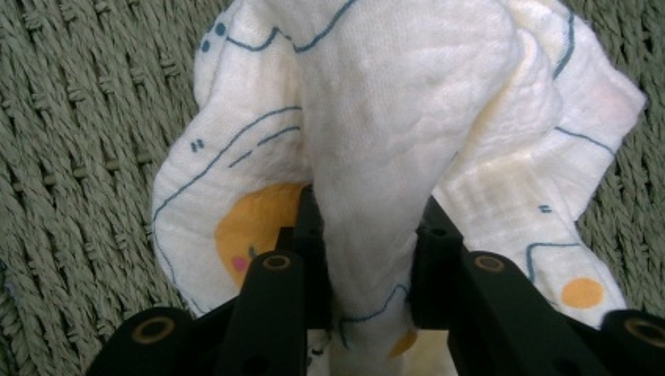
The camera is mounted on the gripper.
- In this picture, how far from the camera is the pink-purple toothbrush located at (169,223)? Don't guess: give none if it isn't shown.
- none
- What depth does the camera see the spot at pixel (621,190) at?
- 11.8 cm
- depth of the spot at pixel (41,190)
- 11.1 cm
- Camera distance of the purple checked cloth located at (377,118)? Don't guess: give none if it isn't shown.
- none
